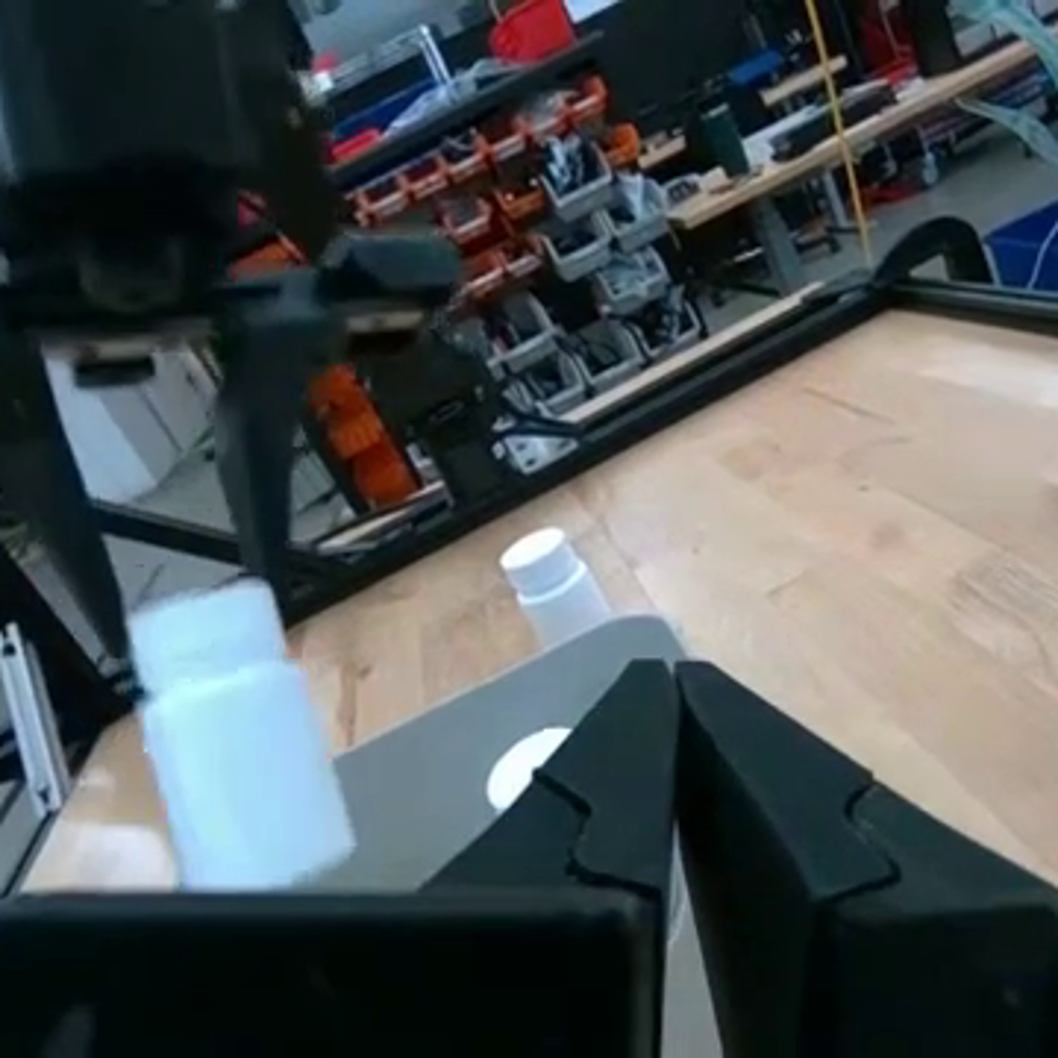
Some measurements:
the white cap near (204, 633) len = 1.3 inches
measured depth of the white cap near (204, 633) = 8.5 inches
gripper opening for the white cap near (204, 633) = 0.7 inches
